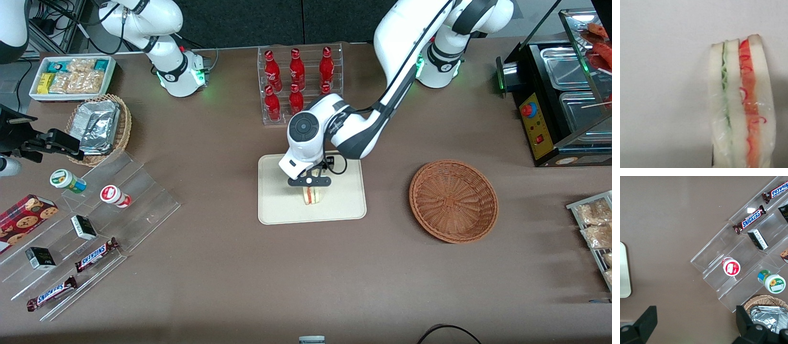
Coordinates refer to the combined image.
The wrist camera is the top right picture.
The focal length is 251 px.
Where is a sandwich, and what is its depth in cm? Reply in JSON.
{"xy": [743, 134], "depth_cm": 18.2}
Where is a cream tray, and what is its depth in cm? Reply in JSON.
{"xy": [629, 77], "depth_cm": 24.7}
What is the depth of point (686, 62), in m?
0.242
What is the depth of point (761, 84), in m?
0.203
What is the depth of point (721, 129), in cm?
18.8
